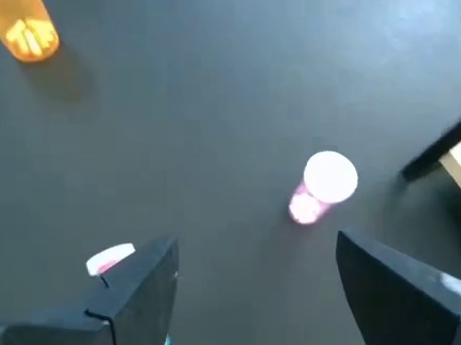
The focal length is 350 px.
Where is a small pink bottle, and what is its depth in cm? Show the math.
Location: (326, 187)
Endpoints: (303, 180), (343, 200)
Size in the image = sqrt((343 - 303)^2 + (200 - 180)^2) = 45 px
Actual size ≈ 2.3 cm
Distance from the camera = focal length * actual size / size in the image = 350 * 2.3 / 45 = 17.9 cm
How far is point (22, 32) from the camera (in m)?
0.25
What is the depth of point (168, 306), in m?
0.09
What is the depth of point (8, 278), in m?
0.21
